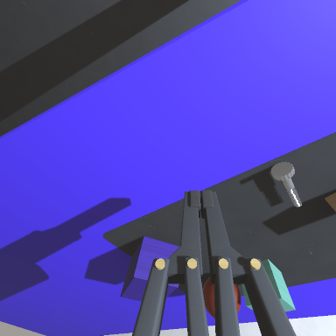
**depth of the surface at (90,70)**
Roughly 0.865 m.

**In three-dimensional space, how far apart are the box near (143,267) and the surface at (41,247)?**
Roughly 0.184 m.

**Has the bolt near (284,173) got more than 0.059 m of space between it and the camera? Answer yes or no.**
Yes.

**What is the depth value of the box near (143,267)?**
Roughly 0.219 m.

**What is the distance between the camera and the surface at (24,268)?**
Roughly 0.350 m.

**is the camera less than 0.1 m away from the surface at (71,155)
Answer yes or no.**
No.

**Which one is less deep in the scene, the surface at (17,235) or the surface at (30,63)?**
The surface at (17,235).

